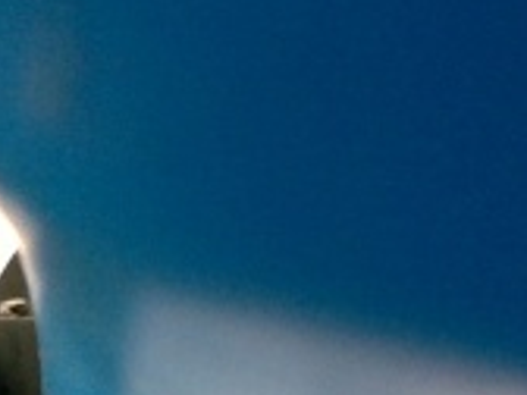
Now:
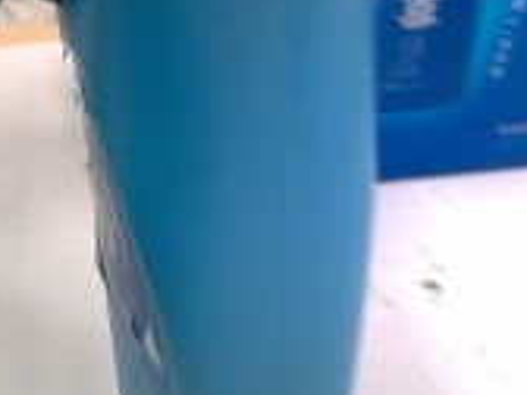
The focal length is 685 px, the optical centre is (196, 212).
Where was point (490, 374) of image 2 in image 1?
out of view
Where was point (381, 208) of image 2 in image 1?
out of view
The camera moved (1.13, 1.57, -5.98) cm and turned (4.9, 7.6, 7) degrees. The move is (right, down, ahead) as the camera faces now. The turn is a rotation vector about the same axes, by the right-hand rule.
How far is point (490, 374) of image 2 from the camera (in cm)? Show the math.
In image 1: out of view, so can't triangulate
Depth by eye ≈ 26.3 cm
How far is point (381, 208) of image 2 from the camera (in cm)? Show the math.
In image 1: out of view, so can't triangulate
Depth by eye ≈ 34.9 cm
